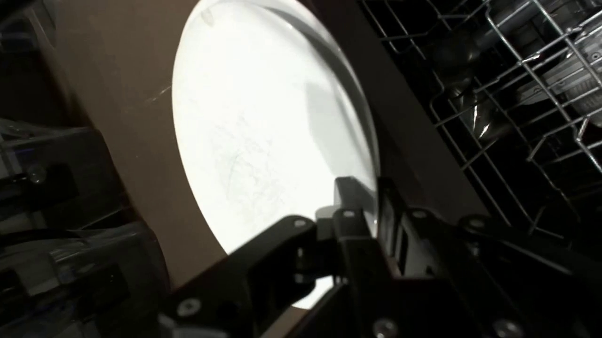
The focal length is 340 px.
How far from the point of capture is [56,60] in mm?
597

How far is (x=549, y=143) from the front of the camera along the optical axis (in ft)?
1.330

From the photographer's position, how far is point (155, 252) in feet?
1.733

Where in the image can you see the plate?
[254, 131]

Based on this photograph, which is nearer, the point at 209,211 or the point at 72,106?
the point at 209,211

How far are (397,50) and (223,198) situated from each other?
26.4 cm

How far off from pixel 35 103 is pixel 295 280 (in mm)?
765

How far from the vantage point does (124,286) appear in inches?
19.94

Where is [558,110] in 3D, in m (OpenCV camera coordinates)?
(0.292, -0.068, 0.395)

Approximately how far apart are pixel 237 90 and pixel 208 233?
0.204 metres

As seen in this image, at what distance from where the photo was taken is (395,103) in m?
0.187

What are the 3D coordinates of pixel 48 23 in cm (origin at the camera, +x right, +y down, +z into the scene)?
(-41.4, -23.7, 56.1)

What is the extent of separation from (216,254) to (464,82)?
1.150 feet

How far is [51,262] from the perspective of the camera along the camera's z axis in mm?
456

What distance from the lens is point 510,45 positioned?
382mm

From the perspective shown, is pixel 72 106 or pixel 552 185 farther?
pixel 72 106

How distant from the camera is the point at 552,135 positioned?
402mm

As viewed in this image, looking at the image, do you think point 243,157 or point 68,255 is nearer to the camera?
point 243,157
